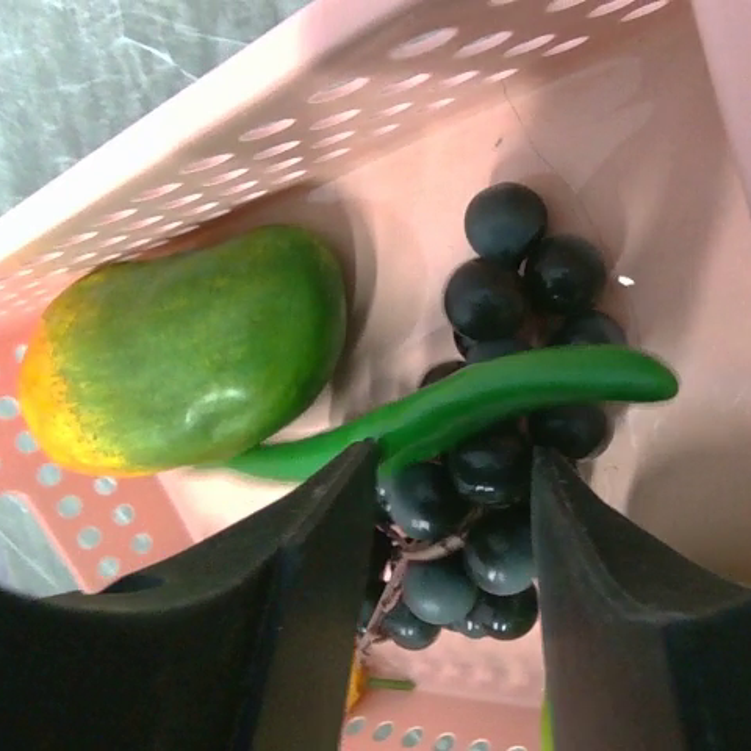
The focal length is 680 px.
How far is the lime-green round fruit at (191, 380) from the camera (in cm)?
18.0
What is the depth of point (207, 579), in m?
0.074
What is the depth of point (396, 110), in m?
0.128
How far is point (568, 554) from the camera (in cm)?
8.8
